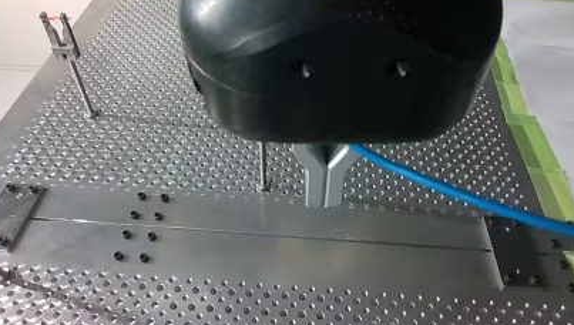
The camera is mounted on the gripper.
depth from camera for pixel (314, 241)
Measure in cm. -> Around 53.4 cm.
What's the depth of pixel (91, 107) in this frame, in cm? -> About 67.6 cm from the camera.
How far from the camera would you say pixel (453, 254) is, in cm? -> Roughly 52.6 cm.
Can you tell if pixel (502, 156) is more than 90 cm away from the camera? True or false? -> False
